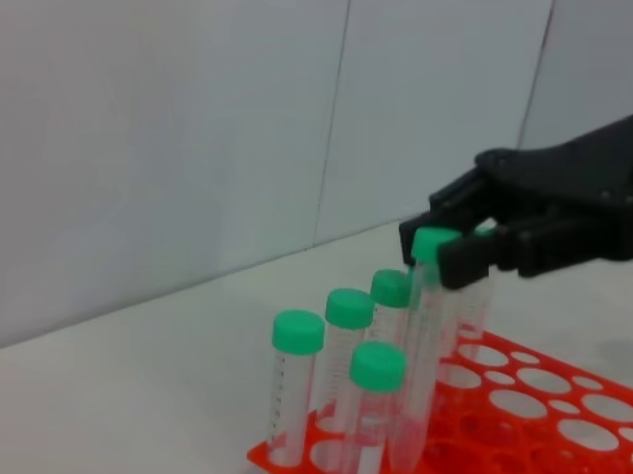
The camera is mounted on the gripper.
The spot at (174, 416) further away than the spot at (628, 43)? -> Nope
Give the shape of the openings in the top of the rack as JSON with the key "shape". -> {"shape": "round"}
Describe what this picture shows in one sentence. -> A black gripper holds a clear, green-capped tube over a red rack containing other similar tubes, on a white surface in front of a pale wall.
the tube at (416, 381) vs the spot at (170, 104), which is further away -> The spot at (170, 104)
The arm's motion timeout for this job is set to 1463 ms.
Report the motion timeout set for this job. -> 1463 ms
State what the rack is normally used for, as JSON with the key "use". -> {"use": "holding tubes upright"}
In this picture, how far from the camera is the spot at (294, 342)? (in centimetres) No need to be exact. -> ~31 centimetres
